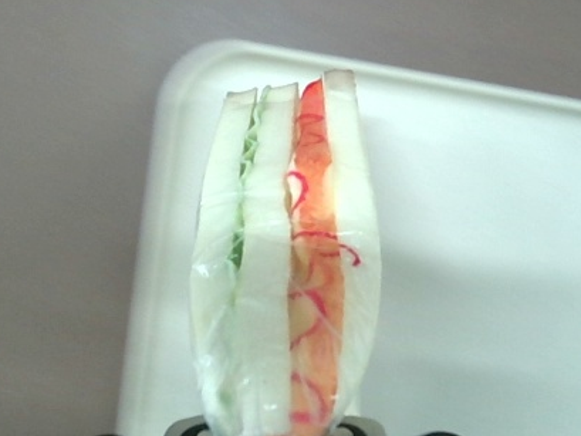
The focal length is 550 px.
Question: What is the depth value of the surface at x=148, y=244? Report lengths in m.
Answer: about 0.269 m

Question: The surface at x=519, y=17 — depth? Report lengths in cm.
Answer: about 24.7 cm

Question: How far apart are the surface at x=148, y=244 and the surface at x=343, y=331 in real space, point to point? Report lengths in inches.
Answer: about 6.6 in

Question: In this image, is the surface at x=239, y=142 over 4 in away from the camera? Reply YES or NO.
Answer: YES

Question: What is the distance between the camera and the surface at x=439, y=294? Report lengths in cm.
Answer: about 26.4 cm

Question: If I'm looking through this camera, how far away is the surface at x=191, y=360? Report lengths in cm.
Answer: about 27.3 cm

